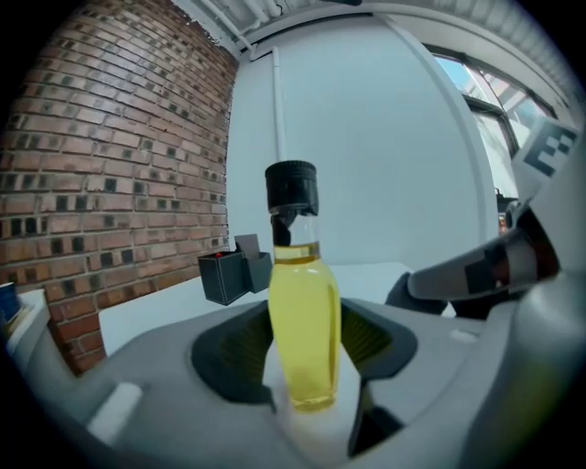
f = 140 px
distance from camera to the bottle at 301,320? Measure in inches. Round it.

3 inches

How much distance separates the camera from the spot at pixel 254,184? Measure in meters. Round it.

0.65 meters

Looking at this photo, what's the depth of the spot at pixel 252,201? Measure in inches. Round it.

26 inches

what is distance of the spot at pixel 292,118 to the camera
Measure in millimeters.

565 millimeters

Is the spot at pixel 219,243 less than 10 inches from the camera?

No

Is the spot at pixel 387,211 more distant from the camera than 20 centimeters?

Yes

